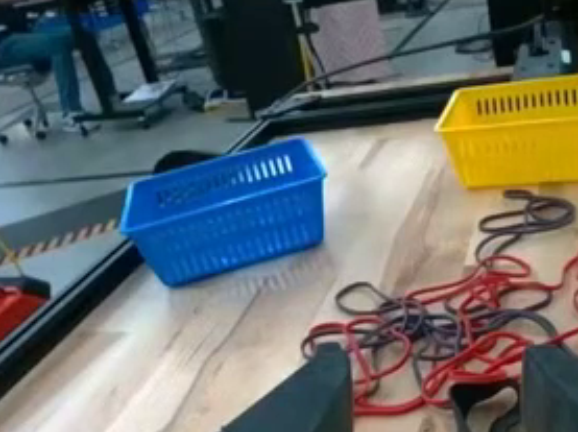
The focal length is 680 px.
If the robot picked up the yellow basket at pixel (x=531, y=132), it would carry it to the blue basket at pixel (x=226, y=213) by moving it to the left in the frame.
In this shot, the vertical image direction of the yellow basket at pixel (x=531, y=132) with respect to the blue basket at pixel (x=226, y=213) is up.
